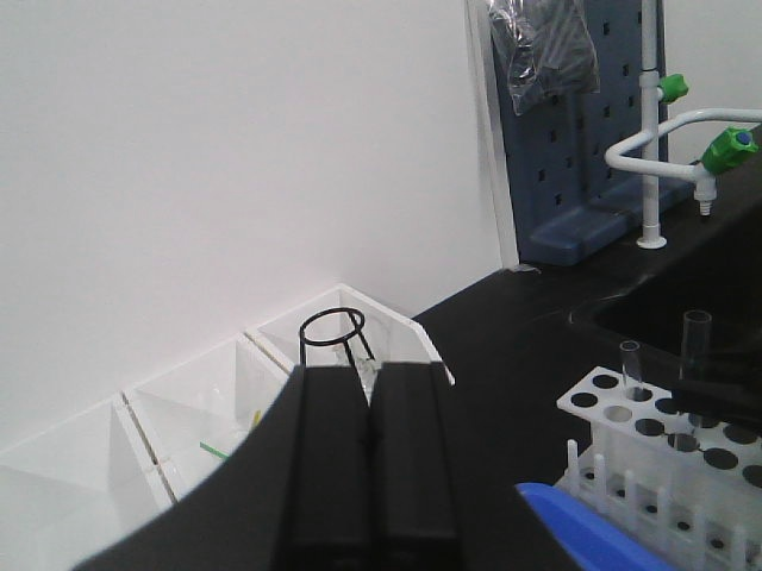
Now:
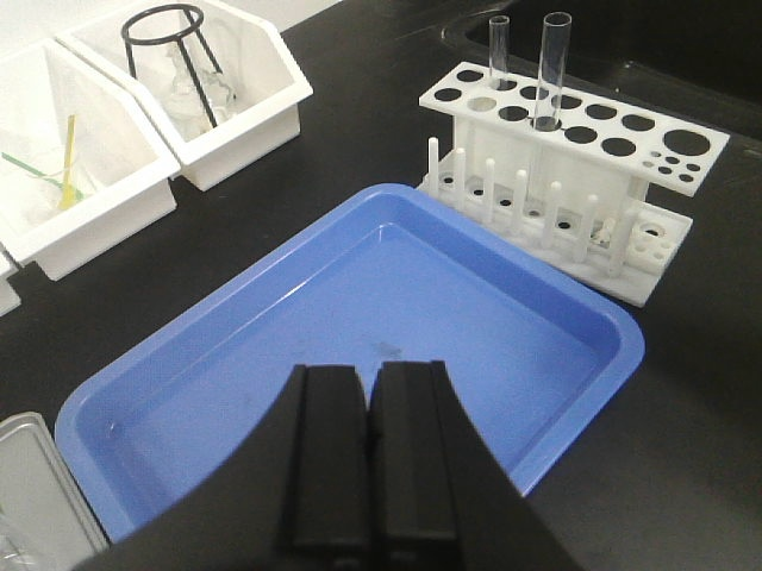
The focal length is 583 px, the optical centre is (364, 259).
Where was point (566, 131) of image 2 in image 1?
[704, 453]
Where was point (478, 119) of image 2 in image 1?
[615, 429]
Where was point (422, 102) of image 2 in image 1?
[559, 405]
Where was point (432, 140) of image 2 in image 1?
[571, 442]
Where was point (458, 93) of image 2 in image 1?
[594, 399]
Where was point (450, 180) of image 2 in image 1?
[591, 476]
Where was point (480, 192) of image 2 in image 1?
[623, 493]
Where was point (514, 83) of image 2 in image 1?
[650, 393]
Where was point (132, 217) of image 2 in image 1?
hidden
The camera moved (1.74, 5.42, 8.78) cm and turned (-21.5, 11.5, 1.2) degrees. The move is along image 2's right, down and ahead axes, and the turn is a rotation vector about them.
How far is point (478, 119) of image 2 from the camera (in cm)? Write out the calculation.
Same point in image 1: (615, 429)
Lens distortion: small
With the camera's turn undone = (615, 429) rotated by (21.5, -11.5, -1.2) degrees = (480, 198)
Parallax in y = 198 − 119 = 79 px
Pixels from centre = 198 − 259 = -61 px
Depth = (focal length × move down − pixels from centre × move ahead) / parallax = (583 × 5.42 − (-61) × 8.78) / 79 = (3159.86 − (-535.58)) / 79 = 3695.44 / 79 = 46.8 cm
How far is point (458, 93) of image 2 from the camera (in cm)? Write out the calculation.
Same point in image 1: (594, 399)
Lens distortion: small
With the camera's turn undone = (594, 399) rotated by (21.5, -11.5, -1.2) degrees = (464, 172)
Parallax in y = 172 − 93 = 79 px
Pixels from centre = 172 − 259 = -87 px
Depth = (focal length × move down − pixels from centre × move ahead) / parallax = (583 × 5.42 − (-87) × 8.78) / 79 = (3159.86 − (-763.86)) / 79 = 3923.72 / 79 = 49.7 cm
